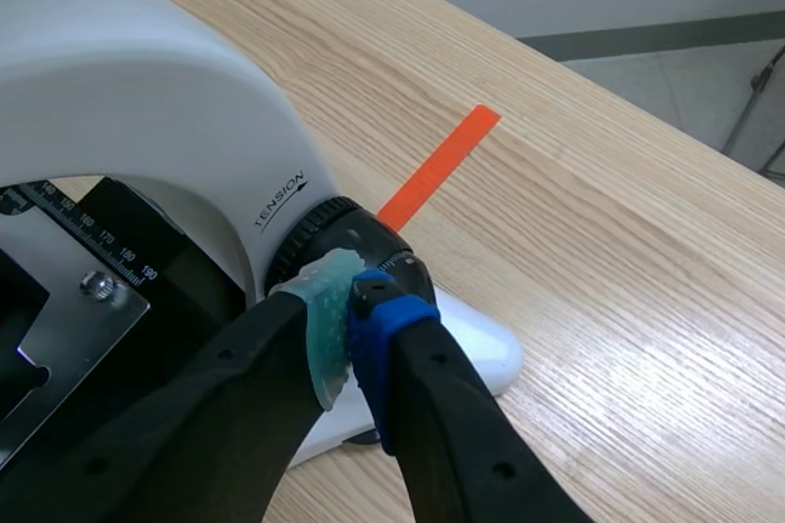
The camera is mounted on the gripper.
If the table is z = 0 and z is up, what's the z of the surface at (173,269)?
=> 18.8 centimeters
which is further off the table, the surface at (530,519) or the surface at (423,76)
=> the surface at (530,519)
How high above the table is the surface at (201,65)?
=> 23.9 centimeters
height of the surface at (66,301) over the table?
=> 19.2 centimeters
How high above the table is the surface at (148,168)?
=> 22.6 centimeters
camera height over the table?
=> 34.8 centimeters
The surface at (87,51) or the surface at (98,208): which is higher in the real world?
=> the surface at (87,51)
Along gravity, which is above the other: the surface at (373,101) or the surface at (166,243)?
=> the surface at (166,243)
